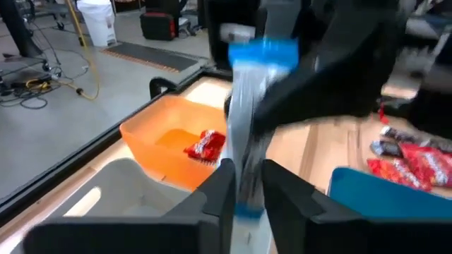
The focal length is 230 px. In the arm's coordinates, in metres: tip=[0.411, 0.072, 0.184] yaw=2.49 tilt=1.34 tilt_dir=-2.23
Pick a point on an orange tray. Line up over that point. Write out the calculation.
Orange tray: at (162, 130)
Going straight down, the gripper lands at: (249, 168)
Gap right in the image ≈ -0.125 m
Gap up in the image ≈ 0.272 m
Image right, in the arm's axes = (cos(yaw), sin(yaw)) = (cos(2.49), sin(2.49)) = (-0.795, 0.606)
Image up, in the arm's axes = (-sin(yaw), cos(yaw)) = (-0.606, -0.795)
Move = gap right × image right + gap up × image up = -0.125 × (-0.795, 0.606) + 0.272 × (-0.606, -0.795) = (-0.065, -0.292) m
New position = tip + move = (0.411, 0.072) + (-0.065, -0.292) = (0.346, -0.220) m
Length of the move = √((-0.065)² + (-0.292)²) = 0.299 m
Already lined up (within 0.02 m)? 0.299 ≥ 0.02, so no
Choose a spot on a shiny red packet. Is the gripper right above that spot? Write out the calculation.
Shiny red packet: at (205, 150)
Going straight down, the gripper lands at: (249, 168)
Gap right in the image ≈ -0.040 m
Gap up in the image ≈ 0.192 m
Image right, in the arm's axes = (cos(yaw), sin(yaw)) = (cos(2.49), sin(2.49)) = (-0.795, 0.606)
Image up, in the arm's axes = (-sin(yaw), cos(yaw)) = (-0.606, -0.795)
Move = gap right × image right + gap up × image up = -0.040 × (-0.795, 0.606) + 0.192 × (-0.606, -0.795) = (-0.085, -0.177) m
New position = tip + move = (0.411, 0.072) + (-0.085, -0.177) = (0.326, -0.105) m
Length of the move = √((-0.085)² + (-0.177)²) = 0.196 m
Lined up (within 0.02 m)? 0.196 ≥ 0.02, so no
